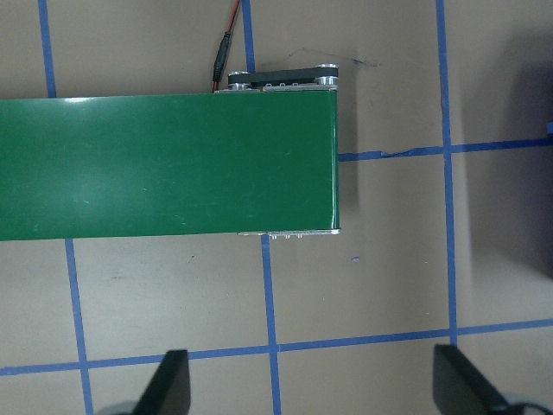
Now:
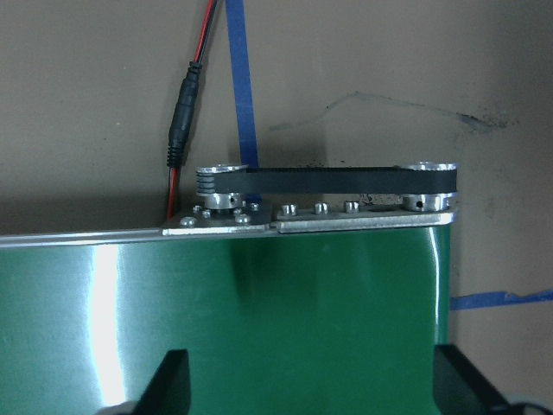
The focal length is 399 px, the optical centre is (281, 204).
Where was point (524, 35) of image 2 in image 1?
[382, 23]
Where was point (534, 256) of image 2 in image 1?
[395, 132]
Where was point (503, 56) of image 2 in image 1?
[373, 32]
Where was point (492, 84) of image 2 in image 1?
[368, 45]
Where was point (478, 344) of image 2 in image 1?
[369, 179]
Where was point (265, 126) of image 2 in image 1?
[259, 64]
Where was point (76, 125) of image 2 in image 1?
[169, 61]
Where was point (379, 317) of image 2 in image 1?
[307, 132]
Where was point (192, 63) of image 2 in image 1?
[226, 32]
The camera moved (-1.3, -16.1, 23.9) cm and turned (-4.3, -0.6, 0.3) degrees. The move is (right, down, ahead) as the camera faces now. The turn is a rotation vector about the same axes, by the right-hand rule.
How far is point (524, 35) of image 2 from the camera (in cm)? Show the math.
Match in image 1: (382, 23)
Lens distortion: small
Corrected for the turn = (382, 23) rotated by (4.3, 0.6, -0.3) degrees = (389, -16)
Shift in x = 389 − 524 = -135 px
Pixels from centre = 389 − 281 = 108 px
Depth = (focal length × move right − pixels from centre × move ahead) ÷ shift = (399 × (-1.3) − 108 × 23.9) ÷ (-135) = (-518.7 − 2581.2) ÷ (-135) = -3099.9 ÷ (-135) = 23.0 cm
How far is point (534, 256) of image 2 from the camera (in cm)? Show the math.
Match in image 1: (395, 132)
Lens distortion: small
Corrected for the turn = (395, 132) rotated by (4.3, 0.6, -0.3) degrees = (401, 100)
Shift in y = 100 − 256 = -156 px
Pixels from centre = 100 − 204 = -104 px
Depth = (focal length × move down − pixels from centre × move ahead) ÷ shift = (399 × (-16.1) − (-104) × 23.9) ÷ (-156) = (-6423.9 − (-2485.6)) ÷ (-156) = -3938.3 ÷ (-156) = 25.2 cm
